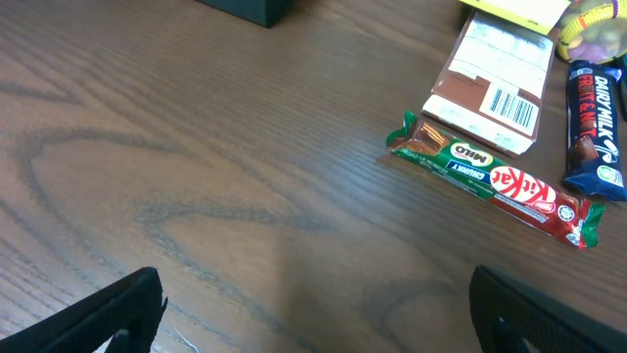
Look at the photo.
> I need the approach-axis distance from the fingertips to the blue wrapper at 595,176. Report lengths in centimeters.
~11.9 centimeters.
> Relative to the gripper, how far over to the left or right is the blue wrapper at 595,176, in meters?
0.188 meters to the right.
